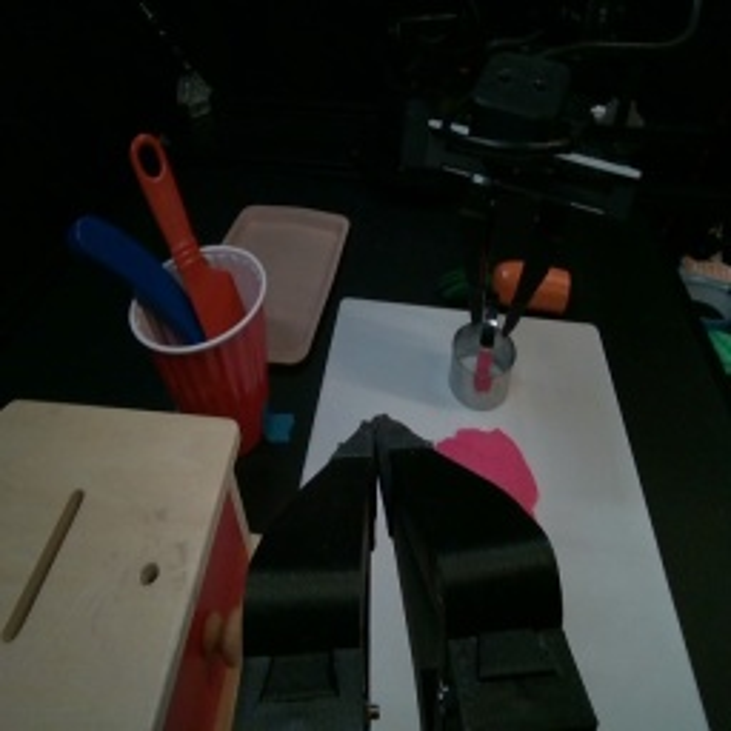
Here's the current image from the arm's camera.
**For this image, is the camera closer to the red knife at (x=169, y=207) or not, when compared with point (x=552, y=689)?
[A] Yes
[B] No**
[B] No

